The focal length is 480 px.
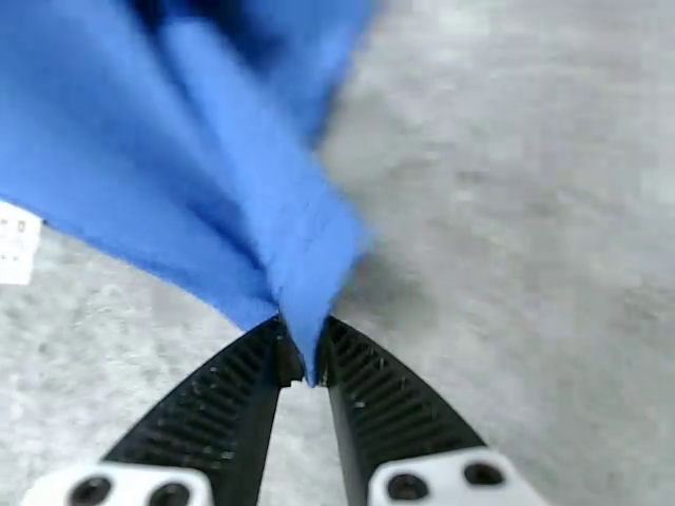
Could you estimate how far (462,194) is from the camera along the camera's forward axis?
0.16 metres

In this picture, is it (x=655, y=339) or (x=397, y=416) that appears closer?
(x=397, y=416)

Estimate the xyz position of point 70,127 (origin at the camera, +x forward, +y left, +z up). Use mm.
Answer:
(158, 83, 39)

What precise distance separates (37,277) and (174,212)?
5.1 cm

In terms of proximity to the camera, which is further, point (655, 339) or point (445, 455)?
point (655, 339)

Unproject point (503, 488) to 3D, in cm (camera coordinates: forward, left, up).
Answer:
(7.2, -2.7, -3.6)

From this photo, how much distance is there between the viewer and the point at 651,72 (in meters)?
0.15

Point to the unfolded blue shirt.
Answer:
[211, 158]

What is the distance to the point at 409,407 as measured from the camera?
0.09 metres

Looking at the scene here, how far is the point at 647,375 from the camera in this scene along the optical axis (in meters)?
0.16

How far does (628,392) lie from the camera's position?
0.16 m

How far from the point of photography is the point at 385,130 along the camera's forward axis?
0.16m

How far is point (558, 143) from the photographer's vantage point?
0.16 metres

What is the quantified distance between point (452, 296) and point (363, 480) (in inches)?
3.64

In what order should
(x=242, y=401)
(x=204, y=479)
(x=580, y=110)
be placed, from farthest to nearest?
(x=580, y=110) > (x=242, y=401) > (x=204, y=479)

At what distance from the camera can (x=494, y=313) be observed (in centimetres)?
15.9

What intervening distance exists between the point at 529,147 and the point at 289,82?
8.2 centimetres

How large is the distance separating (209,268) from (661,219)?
0.15 m
